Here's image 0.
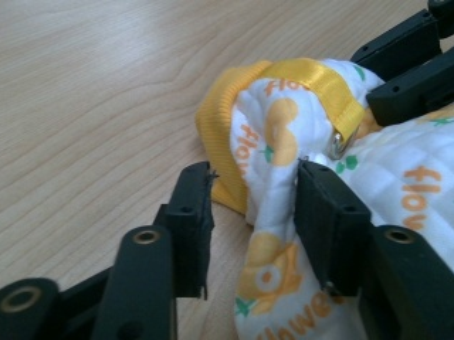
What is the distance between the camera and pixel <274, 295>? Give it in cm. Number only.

8.4

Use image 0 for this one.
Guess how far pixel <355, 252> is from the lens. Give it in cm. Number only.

6.9

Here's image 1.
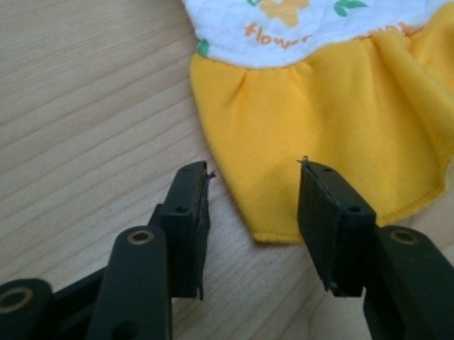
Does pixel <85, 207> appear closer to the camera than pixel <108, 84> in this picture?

yes

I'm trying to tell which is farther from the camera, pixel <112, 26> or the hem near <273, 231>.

pixel <112, 26>

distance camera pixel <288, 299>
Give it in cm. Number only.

10.2

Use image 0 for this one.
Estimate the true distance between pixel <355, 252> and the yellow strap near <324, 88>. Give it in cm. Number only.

7.0

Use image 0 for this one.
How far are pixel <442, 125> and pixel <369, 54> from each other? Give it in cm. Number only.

5.9

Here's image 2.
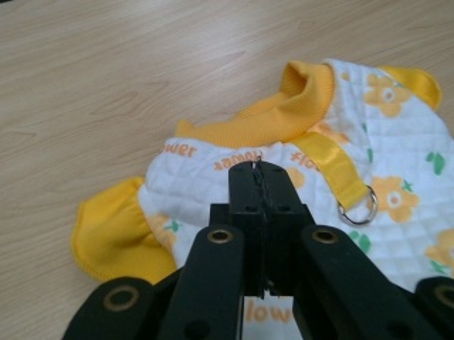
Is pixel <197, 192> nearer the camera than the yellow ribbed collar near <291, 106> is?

yes

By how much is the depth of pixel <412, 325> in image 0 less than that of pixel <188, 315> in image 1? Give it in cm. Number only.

5.1

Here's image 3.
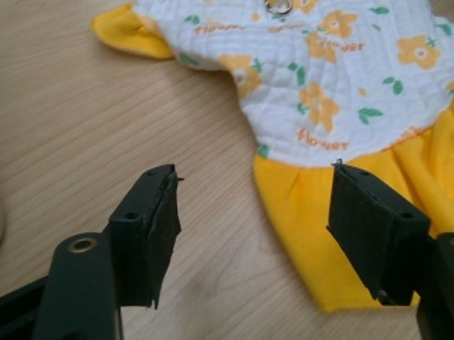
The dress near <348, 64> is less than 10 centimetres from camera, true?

no

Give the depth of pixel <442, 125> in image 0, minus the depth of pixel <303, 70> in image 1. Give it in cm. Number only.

-2.9

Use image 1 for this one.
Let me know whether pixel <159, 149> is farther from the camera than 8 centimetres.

yes

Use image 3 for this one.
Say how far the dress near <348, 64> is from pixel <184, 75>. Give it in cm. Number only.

11.1

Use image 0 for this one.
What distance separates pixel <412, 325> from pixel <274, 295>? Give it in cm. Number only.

4.1

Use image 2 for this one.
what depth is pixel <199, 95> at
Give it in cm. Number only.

22.8

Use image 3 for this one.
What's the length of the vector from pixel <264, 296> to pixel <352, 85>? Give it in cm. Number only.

13.9

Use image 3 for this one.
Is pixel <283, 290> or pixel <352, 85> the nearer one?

pixel <283, 290>

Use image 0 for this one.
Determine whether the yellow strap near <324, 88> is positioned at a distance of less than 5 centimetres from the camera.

no

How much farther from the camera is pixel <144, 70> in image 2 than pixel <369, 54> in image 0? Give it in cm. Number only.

9.5

